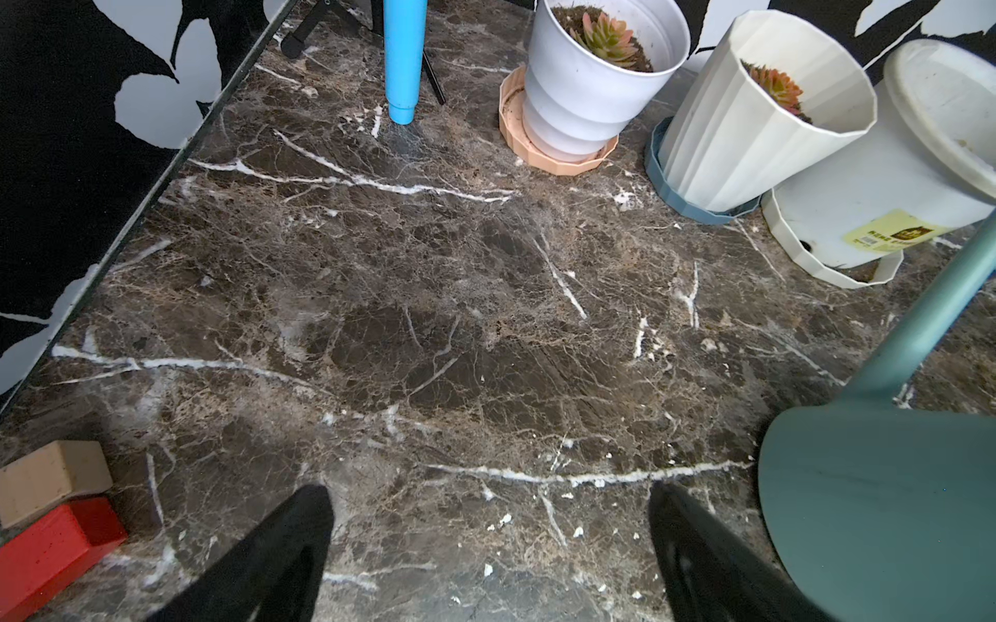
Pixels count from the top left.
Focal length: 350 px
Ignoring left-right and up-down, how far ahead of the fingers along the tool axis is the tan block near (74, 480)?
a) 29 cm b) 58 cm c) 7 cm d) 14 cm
c
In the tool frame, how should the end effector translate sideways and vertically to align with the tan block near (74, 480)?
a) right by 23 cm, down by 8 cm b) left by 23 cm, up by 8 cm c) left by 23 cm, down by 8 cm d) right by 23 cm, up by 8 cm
c
